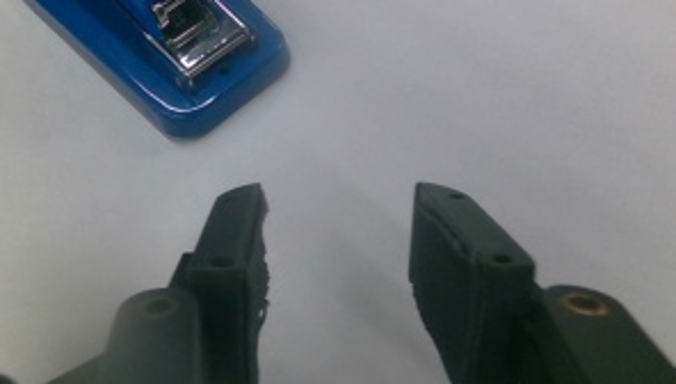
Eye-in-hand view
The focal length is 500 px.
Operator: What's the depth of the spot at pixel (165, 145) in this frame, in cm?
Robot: About 15.0 centimeters.
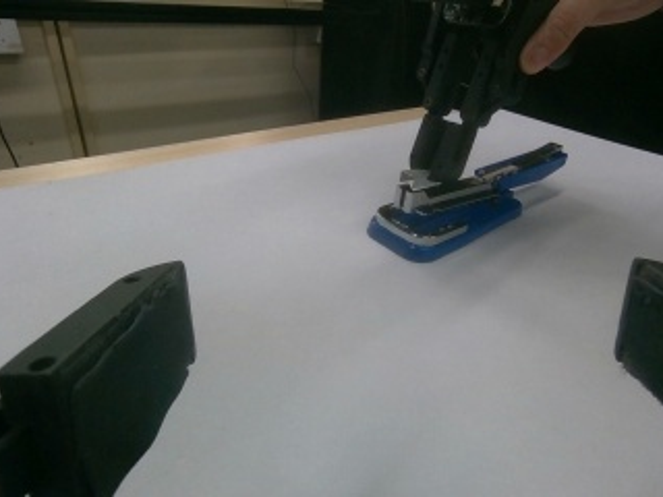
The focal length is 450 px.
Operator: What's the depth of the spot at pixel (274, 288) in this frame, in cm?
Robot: About 26.1 centimeters.
